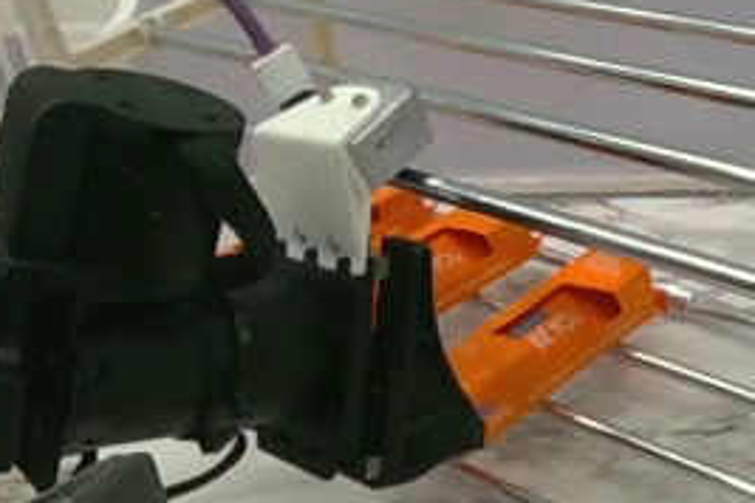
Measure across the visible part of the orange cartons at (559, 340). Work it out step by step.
Physical span ≈ 5.1 cm
Edges: (524, 292), (582, 372)
Apparent span = √((582 - 524)² + (372 - 292)²) = 99 px
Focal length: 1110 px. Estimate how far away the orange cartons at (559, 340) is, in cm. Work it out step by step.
Distance = focal length · physical span / apparent span = 1110 · 5.1 / 99 = 57.2 cm
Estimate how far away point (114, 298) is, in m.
0.350
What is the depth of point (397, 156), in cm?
42.6
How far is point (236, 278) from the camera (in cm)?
39.6
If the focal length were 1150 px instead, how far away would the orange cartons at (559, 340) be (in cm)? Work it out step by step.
Distance = focal length · physical span / apparent span = 1150 · 5.1 / 99 = 59.2 cm
